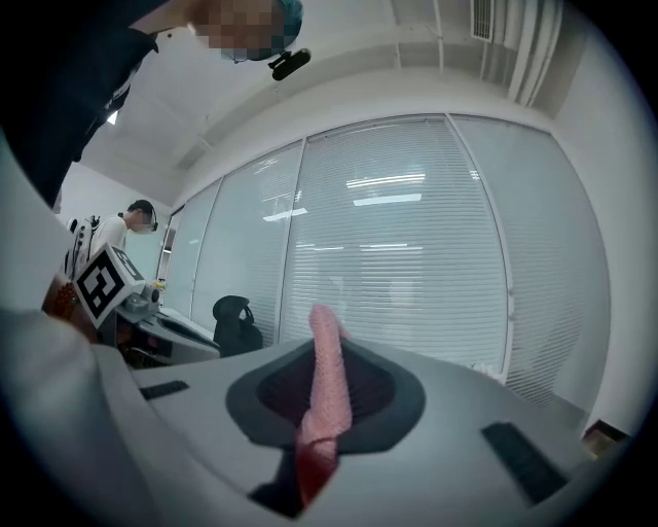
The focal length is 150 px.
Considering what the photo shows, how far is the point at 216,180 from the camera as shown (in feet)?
5.111

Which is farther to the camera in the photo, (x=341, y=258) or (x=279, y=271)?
(x=279, y=271)

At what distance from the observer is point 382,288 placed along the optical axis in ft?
2.137

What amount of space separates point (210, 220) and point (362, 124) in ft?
5.433

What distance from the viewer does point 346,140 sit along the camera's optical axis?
926 millimetres

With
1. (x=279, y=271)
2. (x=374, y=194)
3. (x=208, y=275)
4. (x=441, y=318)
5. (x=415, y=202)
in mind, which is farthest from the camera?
(x=208, y=275)

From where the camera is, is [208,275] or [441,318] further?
[208,275]

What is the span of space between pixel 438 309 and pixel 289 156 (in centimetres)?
140.6

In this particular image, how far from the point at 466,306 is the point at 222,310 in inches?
45.28

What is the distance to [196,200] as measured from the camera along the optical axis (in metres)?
1.718

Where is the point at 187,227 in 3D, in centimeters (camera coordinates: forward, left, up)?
(161.6, 187.7, 43.8)

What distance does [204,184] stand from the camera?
1723 millimetres

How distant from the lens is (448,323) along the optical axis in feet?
1.683

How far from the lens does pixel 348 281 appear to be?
0.713 meters

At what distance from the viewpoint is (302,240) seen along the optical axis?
85.0cm

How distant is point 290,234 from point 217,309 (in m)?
0.607

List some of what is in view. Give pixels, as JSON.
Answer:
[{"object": "pink cloth", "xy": [327, 383]}]

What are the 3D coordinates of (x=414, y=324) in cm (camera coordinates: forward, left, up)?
(56.8, -35.7, -26.5)
